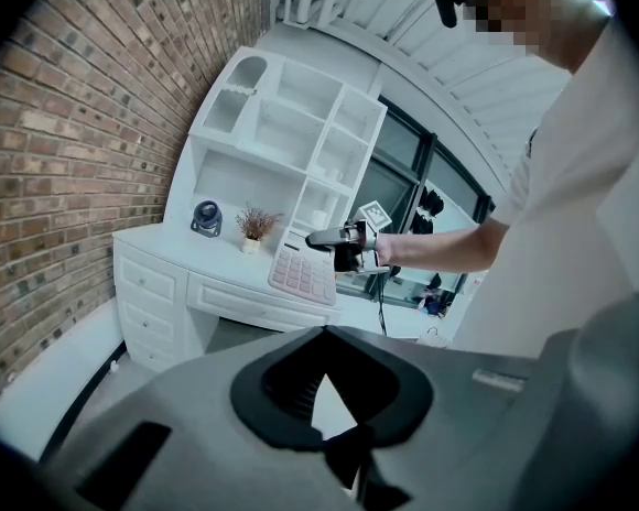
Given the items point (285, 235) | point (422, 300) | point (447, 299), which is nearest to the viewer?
point (285, 235)

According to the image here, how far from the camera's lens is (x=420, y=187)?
1630 millimetres

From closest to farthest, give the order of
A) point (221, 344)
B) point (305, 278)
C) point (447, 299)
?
point (305, 278) → point (221, 344) → point (447, 299)

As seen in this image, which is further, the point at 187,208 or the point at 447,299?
the point at 447,299

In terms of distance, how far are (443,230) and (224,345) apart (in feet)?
9.176

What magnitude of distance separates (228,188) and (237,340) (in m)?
1.123

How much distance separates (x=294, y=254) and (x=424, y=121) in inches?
89.70

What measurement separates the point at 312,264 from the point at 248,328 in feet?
4.284

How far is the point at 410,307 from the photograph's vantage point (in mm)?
2170

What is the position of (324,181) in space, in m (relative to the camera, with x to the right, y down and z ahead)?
(0.028, -0.409, 0.860)

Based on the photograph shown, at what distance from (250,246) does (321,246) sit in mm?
615

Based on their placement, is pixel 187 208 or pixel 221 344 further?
pixel 221 344

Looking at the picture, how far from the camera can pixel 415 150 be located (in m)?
1.659

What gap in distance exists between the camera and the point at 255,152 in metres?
0.741

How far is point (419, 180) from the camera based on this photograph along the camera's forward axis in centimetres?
161.6

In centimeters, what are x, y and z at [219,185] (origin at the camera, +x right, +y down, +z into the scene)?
(-68.0, -47.3, 97.5)

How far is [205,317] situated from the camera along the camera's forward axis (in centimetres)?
81.2

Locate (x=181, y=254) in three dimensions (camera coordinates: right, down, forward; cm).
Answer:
(-53.1, 0.3, 53.0)

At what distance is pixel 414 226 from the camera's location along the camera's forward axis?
1823 millimetres

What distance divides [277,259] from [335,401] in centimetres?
116.6

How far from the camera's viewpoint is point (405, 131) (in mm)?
1567

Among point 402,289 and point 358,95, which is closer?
point 358,95

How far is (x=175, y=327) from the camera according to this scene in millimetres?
537
